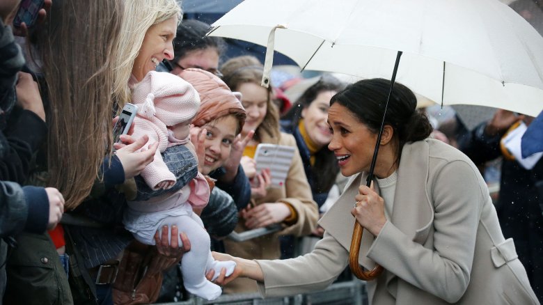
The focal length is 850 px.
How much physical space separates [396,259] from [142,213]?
1143 mm

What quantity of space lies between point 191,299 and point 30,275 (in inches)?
67.6

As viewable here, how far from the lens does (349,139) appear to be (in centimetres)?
404

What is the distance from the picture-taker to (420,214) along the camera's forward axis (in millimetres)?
3924

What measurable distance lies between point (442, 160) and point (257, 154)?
5.85 ft

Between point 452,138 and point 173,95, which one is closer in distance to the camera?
point 173,95

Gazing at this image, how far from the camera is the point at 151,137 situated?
339cm

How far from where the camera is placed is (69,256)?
3367 mm

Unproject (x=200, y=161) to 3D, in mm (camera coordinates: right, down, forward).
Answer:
(-335, 44, 4008)

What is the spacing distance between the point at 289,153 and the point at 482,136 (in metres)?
2.35

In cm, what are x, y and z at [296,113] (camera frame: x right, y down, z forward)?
(20, -31, 672)

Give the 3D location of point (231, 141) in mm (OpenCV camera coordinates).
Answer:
(-200, -58, 4273)

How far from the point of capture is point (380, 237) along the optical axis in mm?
3807

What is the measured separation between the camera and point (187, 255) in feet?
11.9

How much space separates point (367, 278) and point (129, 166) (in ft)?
4.51

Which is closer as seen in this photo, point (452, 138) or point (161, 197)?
point (161, 197)

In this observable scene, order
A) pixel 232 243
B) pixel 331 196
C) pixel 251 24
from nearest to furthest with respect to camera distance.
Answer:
1. pixel 251 24
2. pixel 232 243
3. pixel 331 196

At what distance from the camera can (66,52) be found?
304cm

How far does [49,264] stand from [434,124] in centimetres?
639

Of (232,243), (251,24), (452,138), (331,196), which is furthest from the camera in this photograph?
(452,138)

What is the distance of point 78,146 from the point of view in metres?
3.06

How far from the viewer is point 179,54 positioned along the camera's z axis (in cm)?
485

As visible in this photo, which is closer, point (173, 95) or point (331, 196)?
point (173, 95)
